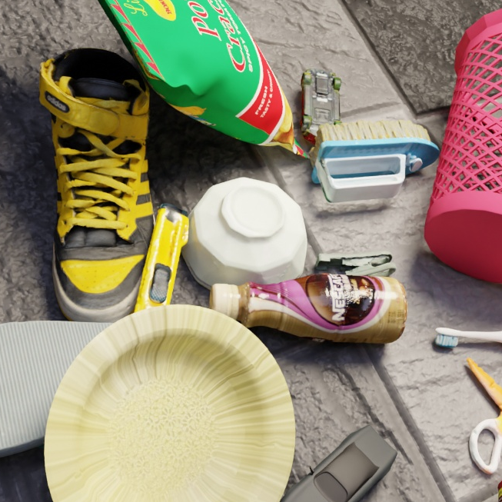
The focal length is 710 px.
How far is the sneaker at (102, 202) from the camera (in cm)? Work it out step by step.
Edges: (94, 48), (102, 322)
Actual size parallel to the image plane ~ 22.7 cm
Apparent size = sqrt((102 - 94)**2 + (322 - 48)**2) = 274 px
Distance from the camera = focal length * actual size / apparent size = 710 * 22.7 / 274 = 58.8 cm
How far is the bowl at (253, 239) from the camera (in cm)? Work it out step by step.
Edges: (182, 250), (307, 250)
Actual size parallel to the image plane ~ 11.2 cm
Apparent size = 307 - 182 = 125 px
Distance from the camera = focal length * actual size / apparent size = 710 * 11.2 / 125 = 63.6 cm
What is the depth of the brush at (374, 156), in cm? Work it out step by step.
Edges: (310, 162), (438, 155)
Actual size parallel to the image plane ~ 13.0 cm
Apparent size = sqrt((438 - 310)**2 + (162 - 155)**2) = 128 px
Distance from the camera = focal length * actual size / apparent size = 710 * 13.0 / 128 = 72.1 cm
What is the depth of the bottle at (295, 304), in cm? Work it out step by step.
Edges: (209, 300), (407, 313)
Actual size parallel to the image plane ~ 17.1 cm
Apparent size = sqrt((407 - 209)**2 + (313 - 300)**2) = 198 px
Distance from the camera = focal length * actual size / apparent size = 710 * 17.1 / 198 = 61.3 cm
